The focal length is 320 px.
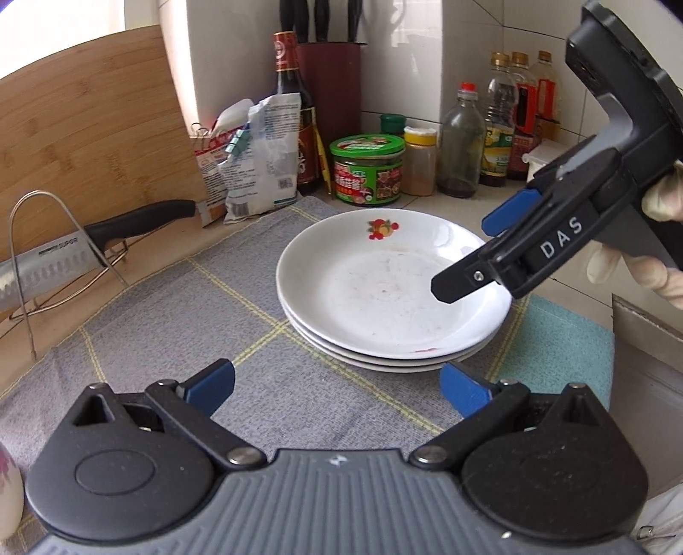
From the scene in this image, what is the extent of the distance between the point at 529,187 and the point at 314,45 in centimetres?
35.2

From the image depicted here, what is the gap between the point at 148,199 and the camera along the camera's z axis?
29.3cm

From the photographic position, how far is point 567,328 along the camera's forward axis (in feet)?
0.760

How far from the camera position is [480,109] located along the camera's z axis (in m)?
0.424

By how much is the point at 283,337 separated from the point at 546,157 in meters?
0.487

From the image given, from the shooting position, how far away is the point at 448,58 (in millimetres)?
358

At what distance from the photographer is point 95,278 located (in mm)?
258

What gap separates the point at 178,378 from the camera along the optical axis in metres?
0.211

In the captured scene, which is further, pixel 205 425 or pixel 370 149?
pixel 370 149

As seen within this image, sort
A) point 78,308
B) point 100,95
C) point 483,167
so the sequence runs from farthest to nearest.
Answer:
1. point 483,167
2. point 78,308
3. point 100,95

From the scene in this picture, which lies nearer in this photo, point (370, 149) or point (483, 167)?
point (370, 149)

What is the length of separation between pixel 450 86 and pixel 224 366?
479 mm

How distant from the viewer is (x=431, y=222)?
29.1cm

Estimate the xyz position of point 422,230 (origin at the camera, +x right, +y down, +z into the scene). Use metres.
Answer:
(0.081, -0.054, 0.295)

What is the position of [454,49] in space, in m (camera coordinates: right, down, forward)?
(0.178, -0.360, 0.360)

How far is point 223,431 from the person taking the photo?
0.226 feet

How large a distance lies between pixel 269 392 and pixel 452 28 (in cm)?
52.3

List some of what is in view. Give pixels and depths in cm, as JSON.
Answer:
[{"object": "grey checked cloth", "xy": [179, 333], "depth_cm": 24.6}, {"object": "teal cloth", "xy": [559, 349], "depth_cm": 21.6}]
